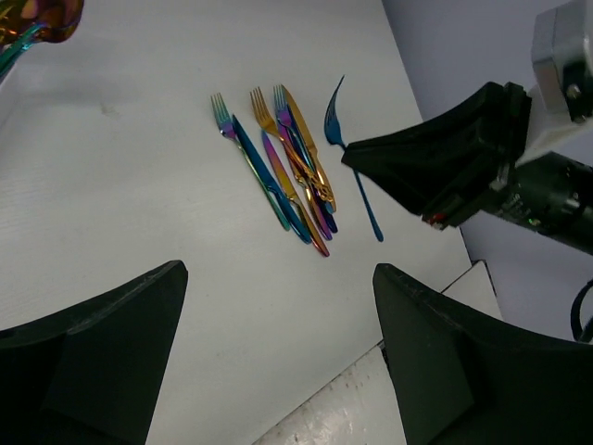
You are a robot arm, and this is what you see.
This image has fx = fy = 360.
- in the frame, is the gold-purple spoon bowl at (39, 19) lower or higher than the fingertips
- In the frame, the gold-purple spoon bowl at (39, 19) appears higher than the fingertips.
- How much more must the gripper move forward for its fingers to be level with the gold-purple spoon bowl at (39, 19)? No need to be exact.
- Still 22cm.
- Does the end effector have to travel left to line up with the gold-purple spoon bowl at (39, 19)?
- yes
